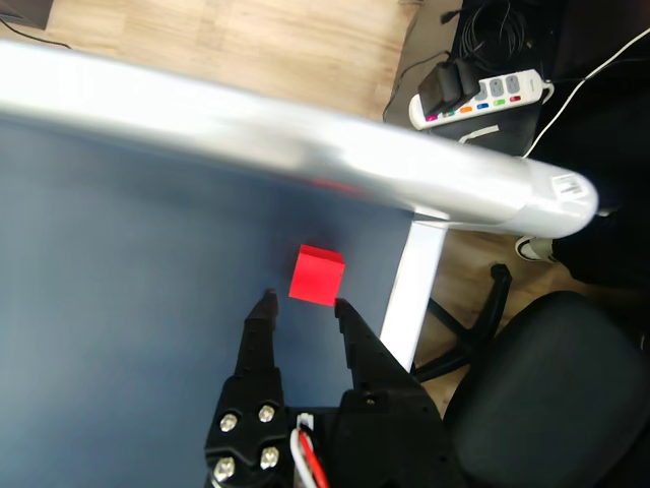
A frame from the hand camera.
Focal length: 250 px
Q1. Work out how far the point at <76, 324> is from the camera's viewpoint. (in cm)
A1. about 16.2 centimeters

Q2. Which of these two is further from the camera: the point at <320, 153>, the point at <113, 297>?
A2. the point at <113, 297>

Q3. For this image, determine the depth of the silvery rail located at <306, 143>. (in cm)
A3. about 6.3 centimeters

Q4. What's the straight distance from the point at <76, 324> over to the silvery rail located at <306, 143> in cm?
A4. about 19.9 centimeters

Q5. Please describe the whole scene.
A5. A black two-fingered gripper is held over a dark blue-grey surface with a small red block near its fingertips. A shiny silver bar crosses the view above the block. Beyond the surface there are a power strip, some cables and a black office chair on a wooden-looking floor.

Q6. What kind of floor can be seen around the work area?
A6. A light wood-look floor

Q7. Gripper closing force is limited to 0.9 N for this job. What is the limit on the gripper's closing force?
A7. The closing force is limited to 0.9 N.

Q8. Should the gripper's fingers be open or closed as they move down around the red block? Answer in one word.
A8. Open

